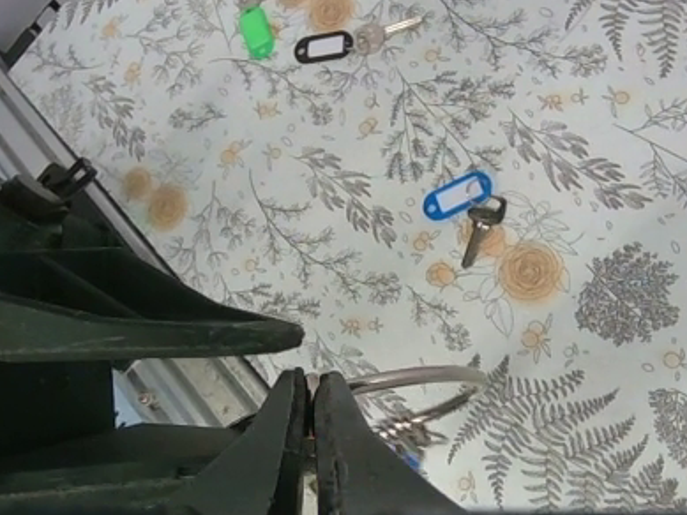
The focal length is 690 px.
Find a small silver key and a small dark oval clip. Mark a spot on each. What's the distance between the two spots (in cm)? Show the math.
Small silver key: pixel (371, 34), depth ≈ 51.9 cm
Small dark oval clip: pixel (324, 46), depth ≈ 53.2 cm
Offset in the image plane ≈ 3.6 cm
Depth offset = 53.2 - 51.9 = 1.3 cm
Total distance = √(offset in the image plane² + depth offset²) = √(3.6² + 1.3²) = 3.8 cm
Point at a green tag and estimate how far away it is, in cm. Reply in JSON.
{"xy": [258, 34], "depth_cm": 55.8}
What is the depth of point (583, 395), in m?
0.42
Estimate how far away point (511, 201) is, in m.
0.46
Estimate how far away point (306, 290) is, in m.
0.50
